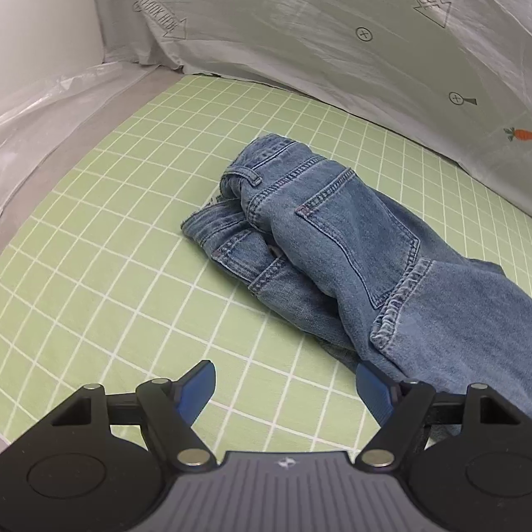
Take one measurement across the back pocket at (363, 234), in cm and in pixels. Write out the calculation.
Real size ≈ 12.4 cm
Edge pixels: (325, 187), (400, 278)
Size in pixels = sqrt((400 - 325)^2 + (278 - 187)^2) = 118 px
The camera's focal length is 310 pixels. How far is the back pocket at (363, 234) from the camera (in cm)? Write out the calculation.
Depth = focal length * real size / size in pixels = 310 * 12.4 / 118 = 32.6 cm
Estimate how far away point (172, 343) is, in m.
0.275
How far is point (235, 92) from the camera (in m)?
0.501
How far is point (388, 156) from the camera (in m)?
0.480
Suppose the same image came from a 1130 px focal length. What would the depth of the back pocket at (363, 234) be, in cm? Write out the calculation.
Depth = focal length * real size / size in pixels = 1130 * 12.4 / 118 = 118.7 cm
